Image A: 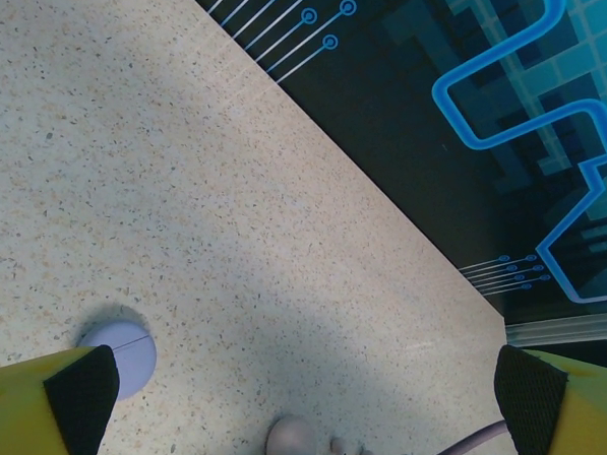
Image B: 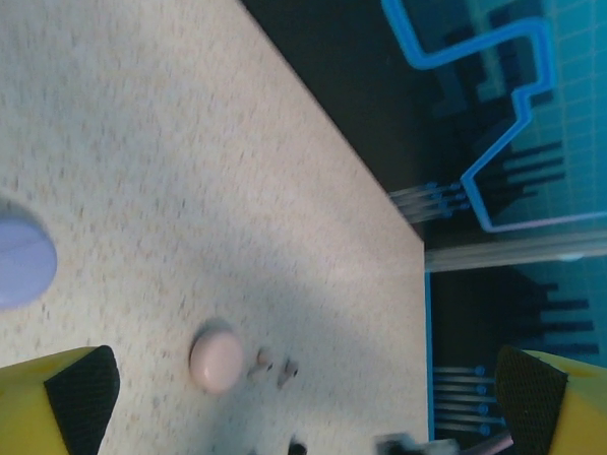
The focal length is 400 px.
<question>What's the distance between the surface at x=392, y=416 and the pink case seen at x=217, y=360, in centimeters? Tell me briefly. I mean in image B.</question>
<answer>Around 43 cm, point to point.</answer>
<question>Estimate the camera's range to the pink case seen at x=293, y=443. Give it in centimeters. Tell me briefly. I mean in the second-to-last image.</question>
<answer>Around 33 cm.</answer>
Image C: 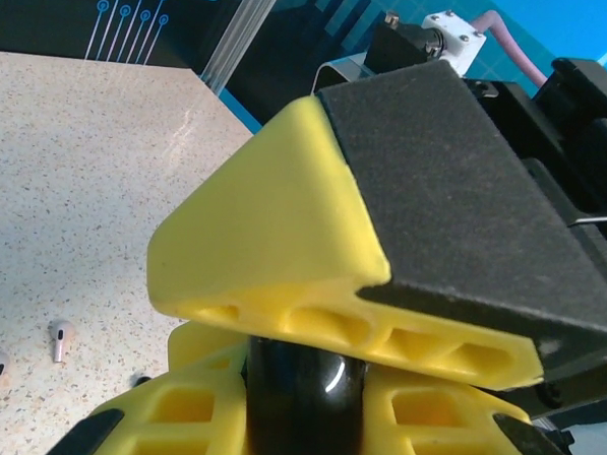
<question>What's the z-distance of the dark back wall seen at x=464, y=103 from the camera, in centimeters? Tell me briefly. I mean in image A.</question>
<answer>It's roughly 48 cm from the lens.</answer>
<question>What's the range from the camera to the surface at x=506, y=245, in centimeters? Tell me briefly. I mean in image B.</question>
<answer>Somewhere near 88 cm.</answer>
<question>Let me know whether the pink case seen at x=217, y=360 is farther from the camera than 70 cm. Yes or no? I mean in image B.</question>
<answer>no</answer>
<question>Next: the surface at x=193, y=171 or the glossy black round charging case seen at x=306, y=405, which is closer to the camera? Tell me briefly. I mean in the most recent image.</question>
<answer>The glossy black round charging case seen at x=306, y=405 is the nearer one.</answer>
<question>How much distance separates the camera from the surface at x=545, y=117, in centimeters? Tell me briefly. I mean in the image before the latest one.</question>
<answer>56 cm from the camera.</answer>
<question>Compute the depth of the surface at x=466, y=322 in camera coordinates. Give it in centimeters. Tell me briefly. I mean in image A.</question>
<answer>Its depth is about 72 cm.</answer>
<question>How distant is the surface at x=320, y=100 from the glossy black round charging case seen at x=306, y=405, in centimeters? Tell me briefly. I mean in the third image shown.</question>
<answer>Somewhere around 5 cm.</answer>
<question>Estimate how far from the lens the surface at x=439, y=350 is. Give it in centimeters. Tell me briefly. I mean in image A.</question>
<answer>It's about 61 cm away.</answer>
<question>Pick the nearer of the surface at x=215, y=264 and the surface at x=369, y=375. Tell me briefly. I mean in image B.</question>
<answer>Should be the surface at x=215, y=264.</answer>
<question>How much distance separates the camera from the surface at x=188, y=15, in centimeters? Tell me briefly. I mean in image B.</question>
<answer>About 37 cm from the camera.</answer>
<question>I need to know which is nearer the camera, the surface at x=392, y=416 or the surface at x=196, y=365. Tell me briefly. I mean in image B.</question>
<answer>The surface at x=196, y=365 is the nearer one.</answer>
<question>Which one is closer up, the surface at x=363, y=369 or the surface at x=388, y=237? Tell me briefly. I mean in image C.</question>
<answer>I'd say the surface at x=388, y=237.</answer>
